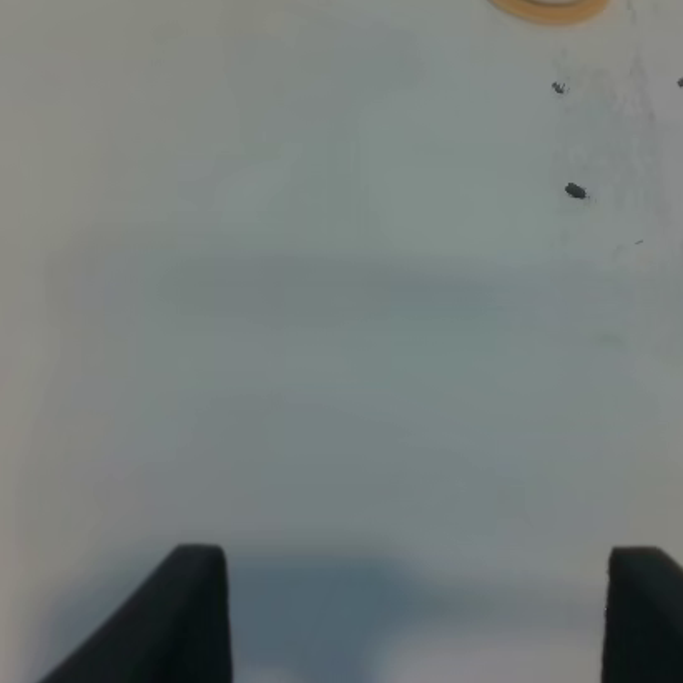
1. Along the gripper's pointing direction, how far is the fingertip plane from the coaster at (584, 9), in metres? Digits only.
0.402
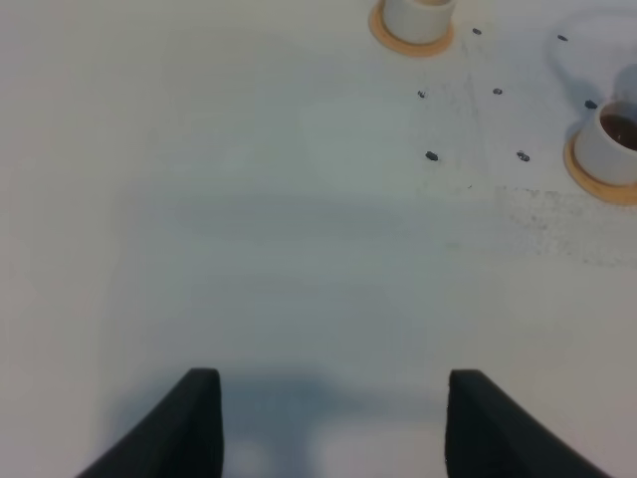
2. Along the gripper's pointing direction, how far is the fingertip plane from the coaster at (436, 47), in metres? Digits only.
0.402
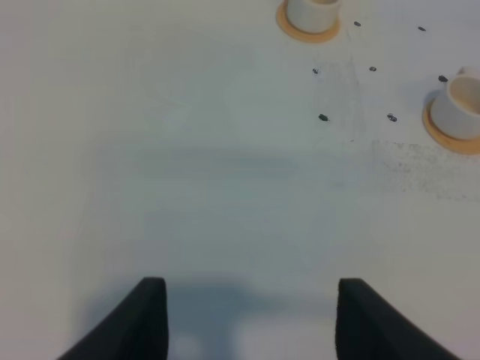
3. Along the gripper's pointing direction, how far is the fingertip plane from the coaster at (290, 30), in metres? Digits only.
0.401
